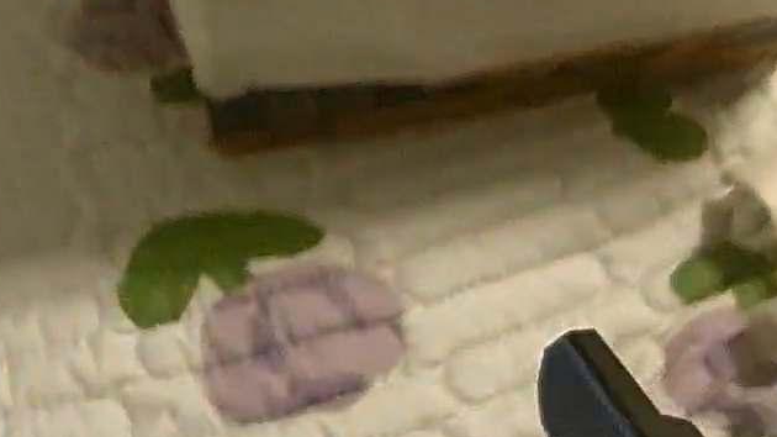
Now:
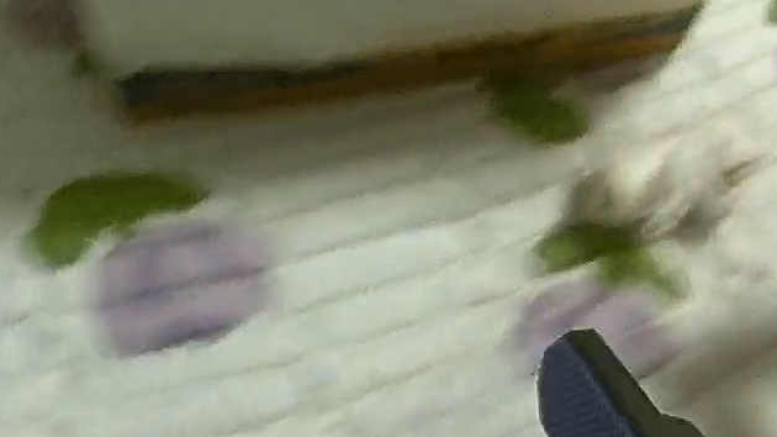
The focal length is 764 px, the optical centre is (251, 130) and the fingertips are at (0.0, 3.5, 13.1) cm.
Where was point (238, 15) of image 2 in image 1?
[354, 27]
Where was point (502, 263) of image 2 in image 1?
[640, 296]
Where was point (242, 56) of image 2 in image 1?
[354, 72]
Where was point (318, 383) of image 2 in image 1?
out of view
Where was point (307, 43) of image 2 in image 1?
[423, 56]
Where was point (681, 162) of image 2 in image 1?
out of view
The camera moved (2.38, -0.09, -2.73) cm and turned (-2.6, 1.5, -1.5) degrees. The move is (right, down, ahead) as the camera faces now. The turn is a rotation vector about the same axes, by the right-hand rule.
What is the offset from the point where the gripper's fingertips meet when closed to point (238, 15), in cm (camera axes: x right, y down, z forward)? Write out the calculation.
Match in image 1: (354, 27)
Lens distortion: small
With the camera's turn undone = (354, 27) rotated by (2.6, -1.5, 1.5) degrees = (337, -6)
Parallax in x = 337 − 238 = 99 px
Pixels from centre = 337 − 251 = 86 px
Depth = (focal length × move right − pixels from centre × move ahead) / parallax = (764 × 2.38 − 86 × (-2.73)) / 99 = (1818.32 − (-234.78)) / 99 = 2053.1 / 99 = 20.7 cm
Right of the camera = (x − centre x) × depth / focal length = (238 − 251) × 20.7 / 764 = -0.4 cm
Down from the camera = (y − centre y) × depth / focal length = (15 − 130) × 20.7 / 764 = -3.1 cm
From the fingertips = (right, down, depth) − fingertips = (-0.4, -3.1, 20.7) − (0.0, 3.5, 13.1) = (-0.4, -6.6, 7.6) cm
Between the fingers? no
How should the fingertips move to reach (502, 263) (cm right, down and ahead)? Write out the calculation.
Match in image 1: (640, 296)
Lens distortion: too large to triangulate
Depth by eye ≈ 20.5 cm
Right of the camera ≈ 7.1 cm
Down from the camera ≈ 3.7 cm
From the fingertips = (right, down, depth) − fingertips = (7.1, 3.7, 20.5) − (0.0, 3.5, 13.1) = (7.1, 0.2, 7.4) cm
Between the fingers? no
